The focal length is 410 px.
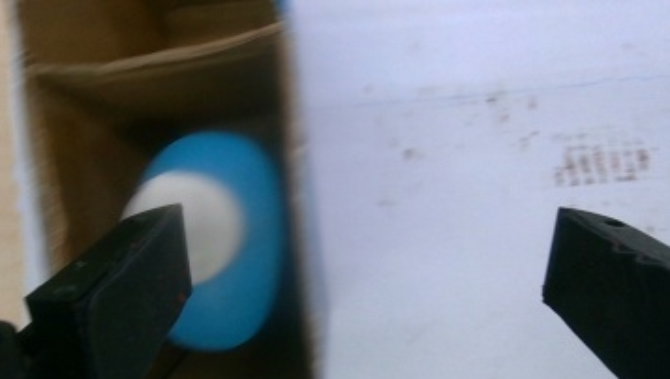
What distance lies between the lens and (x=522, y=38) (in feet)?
1.041

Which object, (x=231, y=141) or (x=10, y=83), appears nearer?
(x=231, y=141)

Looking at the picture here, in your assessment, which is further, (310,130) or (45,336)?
(310,130)

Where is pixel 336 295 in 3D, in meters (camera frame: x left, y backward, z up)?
(-0.001, -0.311, -0.081)

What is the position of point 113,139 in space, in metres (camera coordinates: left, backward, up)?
(0.111, -0.201, 0.025)

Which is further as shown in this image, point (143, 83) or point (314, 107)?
point (314, 107)

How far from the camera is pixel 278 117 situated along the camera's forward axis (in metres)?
0.307

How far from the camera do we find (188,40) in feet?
1.006

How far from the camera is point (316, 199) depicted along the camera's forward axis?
0.312m

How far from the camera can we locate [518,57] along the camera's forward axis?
317mm

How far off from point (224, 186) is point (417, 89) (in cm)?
21.0

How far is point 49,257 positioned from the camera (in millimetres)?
148

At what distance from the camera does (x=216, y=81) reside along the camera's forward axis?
185 mm

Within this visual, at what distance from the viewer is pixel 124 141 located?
212mm

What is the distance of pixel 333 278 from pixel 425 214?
0.280 feet

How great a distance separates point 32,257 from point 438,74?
35.6 cm

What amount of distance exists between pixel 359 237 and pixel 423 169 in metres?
0.071
